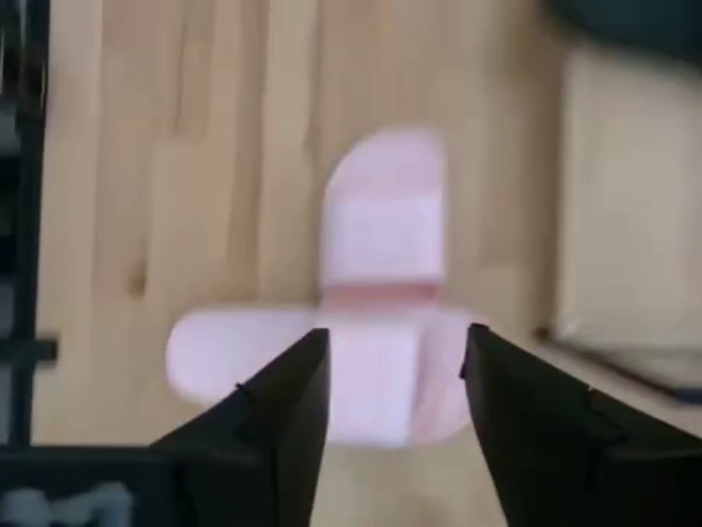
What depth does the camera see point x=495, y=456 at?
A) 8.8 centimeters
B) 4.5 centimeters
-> A
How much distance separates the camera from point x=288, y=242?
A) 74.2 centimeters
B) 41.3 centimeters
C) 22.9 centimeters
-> B
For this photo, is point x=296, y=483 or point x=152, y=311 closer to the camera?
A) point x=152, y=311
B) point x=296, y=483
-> B
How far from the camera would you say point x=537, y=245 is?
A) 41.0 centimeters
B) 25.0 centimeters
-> A
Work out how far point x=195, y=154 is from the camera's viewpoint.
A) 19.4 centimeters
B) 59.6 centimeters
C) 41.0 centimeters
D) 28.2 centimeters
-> C
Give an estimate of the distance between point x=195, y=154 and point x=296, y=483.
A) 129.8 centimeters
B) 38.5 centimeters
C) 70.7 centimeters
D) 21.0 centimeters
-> B
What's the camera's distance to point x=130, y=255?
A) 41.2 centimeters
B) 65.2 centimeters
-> A
